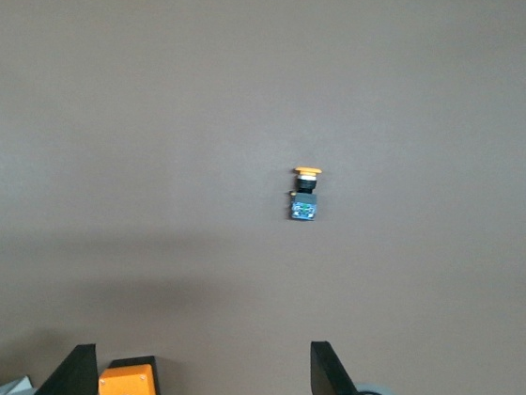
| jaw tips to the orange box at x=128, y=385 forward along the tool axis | 34 centimetres |
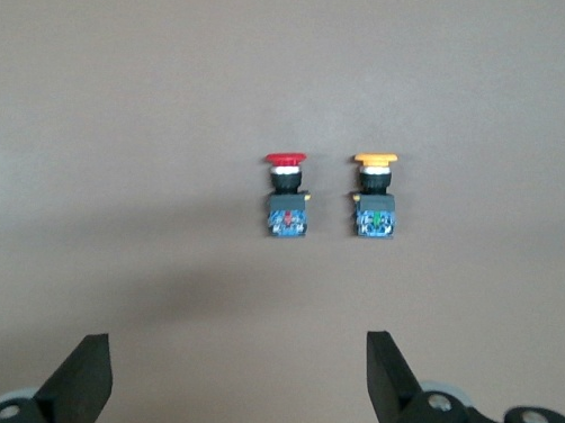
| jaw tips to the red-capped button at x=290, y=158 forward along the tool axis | 24 centimetres |
